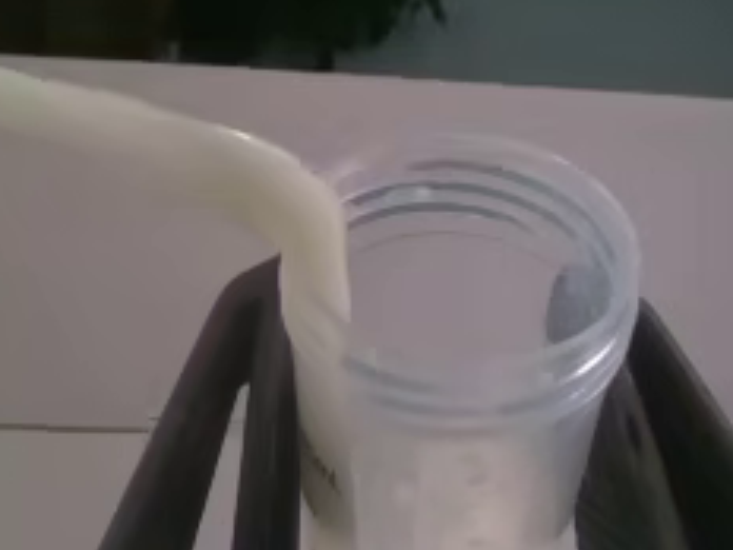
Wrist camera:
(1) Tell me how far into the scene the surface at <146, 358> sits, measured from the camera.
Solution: Roughly 111.7 centimetres.
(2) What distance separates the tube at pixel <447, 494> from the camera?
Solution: Close to 10.4 centimetres.
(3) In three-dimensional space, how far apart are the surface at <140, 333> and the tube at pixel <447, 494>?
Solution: About 104.5 centimetres.
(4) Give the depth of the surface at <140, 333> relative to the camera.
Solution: The depth is 111.7 centimetres.
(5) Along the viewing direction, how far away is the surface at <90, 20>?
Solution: Depth: 340.4 centimetres.
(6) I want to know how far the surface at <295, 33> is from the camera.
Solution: That's 368.9 centimetres.
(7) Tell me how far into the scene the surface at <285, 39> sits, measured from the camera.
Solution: Roughly 367.8 centimetres from the viewpoint.
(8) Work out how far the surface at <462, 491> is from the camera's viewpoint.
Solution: The camera is 10.4 centimetres from the surface at <462, 491>.
